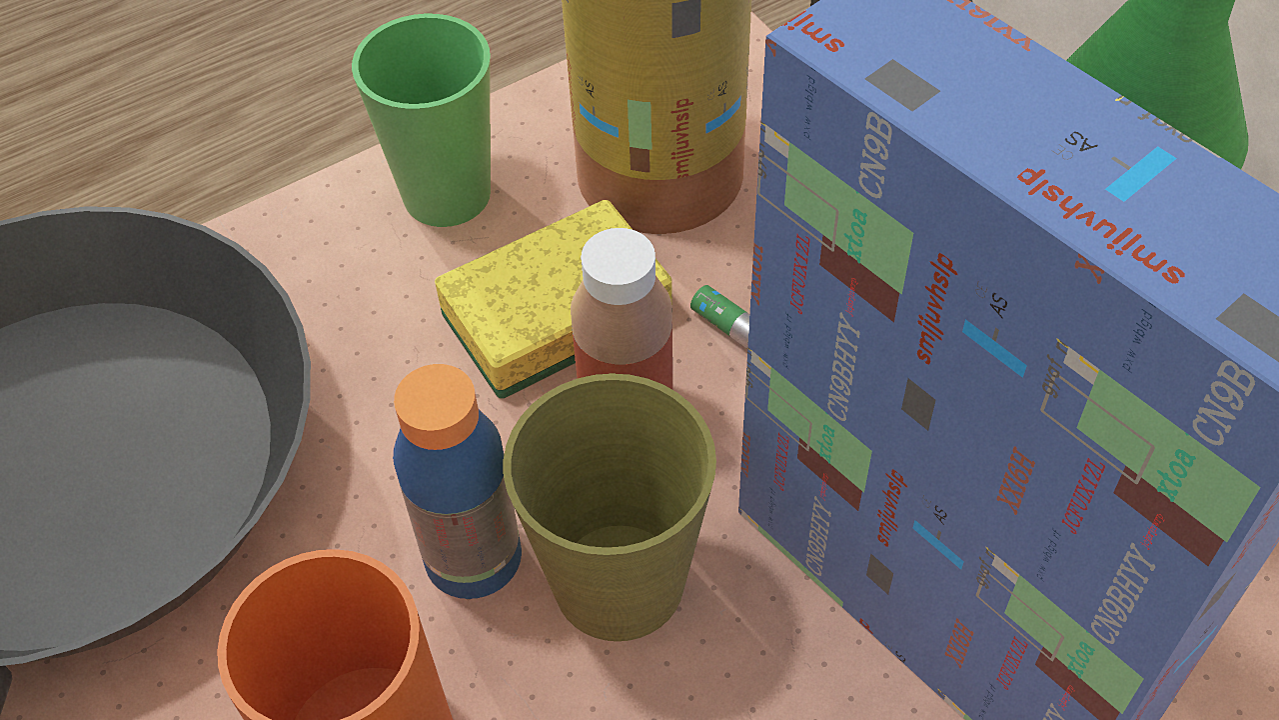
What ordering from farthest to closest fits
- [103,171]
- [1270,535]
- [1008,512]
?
[103,171] > [1008,512] > [1270,535]

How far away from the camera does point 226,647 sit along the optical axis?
507mm

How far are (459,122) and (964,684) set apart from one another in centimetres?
34.0

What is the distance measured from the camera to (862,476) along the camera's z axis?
0.536 m

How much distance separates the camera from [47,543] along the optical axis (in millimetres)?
643

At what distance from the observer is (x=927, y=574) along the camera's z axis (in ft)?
1.774

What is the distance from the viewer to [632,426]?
1.940 ft

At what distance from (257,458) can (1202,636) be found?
40.7cm

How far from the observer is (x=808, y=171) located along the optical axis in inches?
17.68

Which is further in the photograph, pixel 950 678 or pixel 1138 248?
pixel 950 678

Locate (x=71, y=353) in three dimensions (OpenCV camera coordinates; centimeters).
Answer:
(-27.4, -0.3, 70.4)

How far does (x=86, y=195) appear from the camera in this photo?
199.7 centimetres

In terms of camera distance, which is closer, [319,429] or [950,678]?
[950,678]

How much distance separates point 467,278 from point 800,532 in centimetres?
20.5

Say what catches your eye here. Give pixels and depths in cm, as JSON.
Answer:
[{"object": "sponge", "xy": [525, 300], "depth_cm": 68.6}]

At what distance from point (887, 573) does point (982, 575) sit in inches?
2.44

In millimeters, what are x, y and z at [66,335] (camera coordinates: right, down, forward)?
(-279, -12, 711)

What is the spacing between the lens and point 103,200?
1991mm
